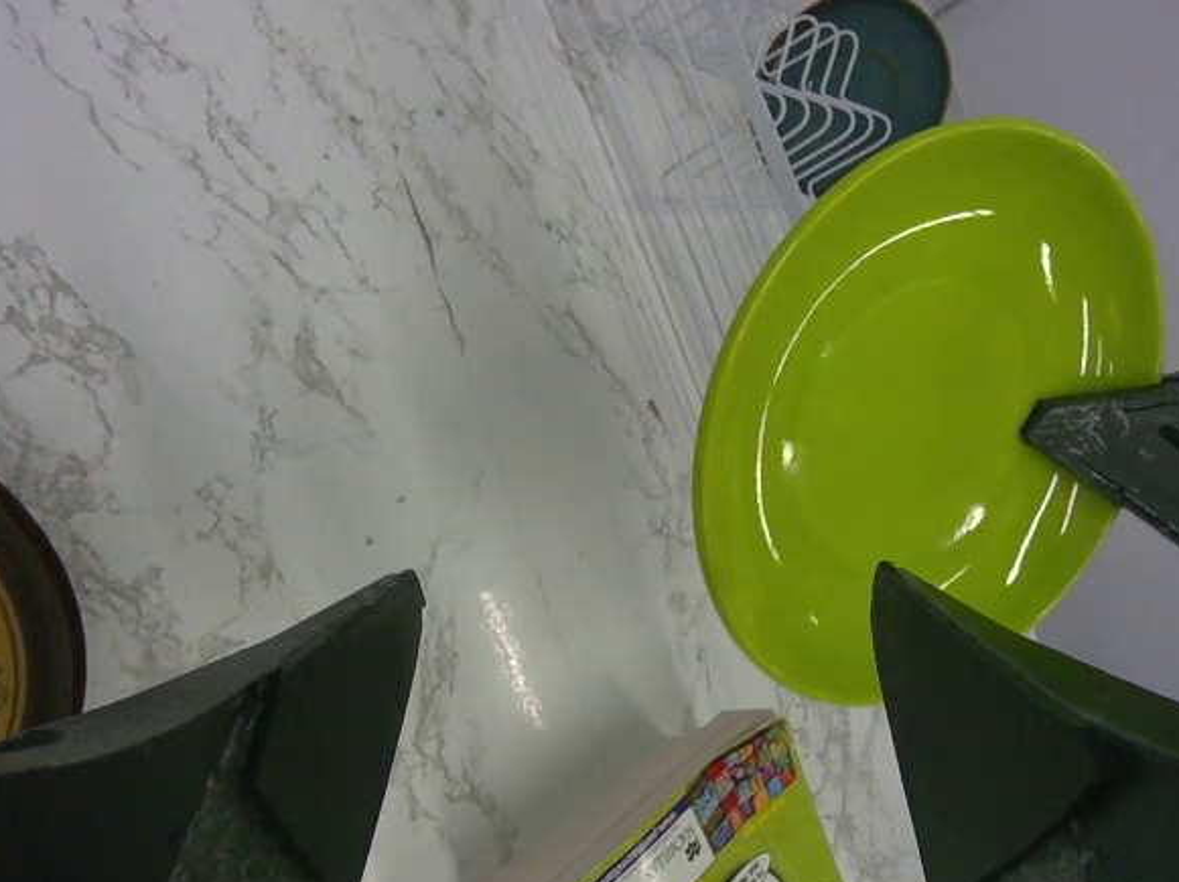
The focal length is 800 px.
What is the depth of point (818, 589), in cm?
21.1
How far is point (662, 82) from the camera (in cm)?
52.7
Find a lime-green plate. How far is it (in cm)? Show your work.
Location: (971, 278)
Edge pixels: (830, 701), (1017, 122)
Span in pixels = sqrt((1017 - 830)**2 + (701 - 122)**2) = 608 px
Real span ~ 14.6 cm
Distance from the camera = focal length * real span / span in pixels = 800 * 14.6 / 608 = 19.2 cm
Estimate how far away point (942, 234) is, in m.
0.196
